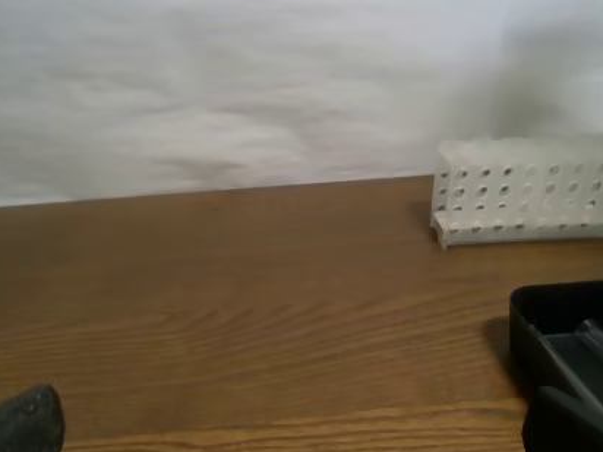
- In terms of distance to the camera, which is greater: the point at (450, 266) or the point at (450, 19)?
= point at (450, 19)
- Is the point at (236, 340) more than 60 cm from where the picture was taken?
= no
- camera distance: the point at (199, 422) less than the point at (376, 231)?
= yes
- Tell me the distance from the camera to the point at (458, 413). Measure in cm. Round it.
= 30
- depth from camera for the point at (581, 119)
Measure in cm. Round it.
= 63
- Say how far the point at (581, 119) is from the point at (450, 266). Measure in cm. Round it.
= 34
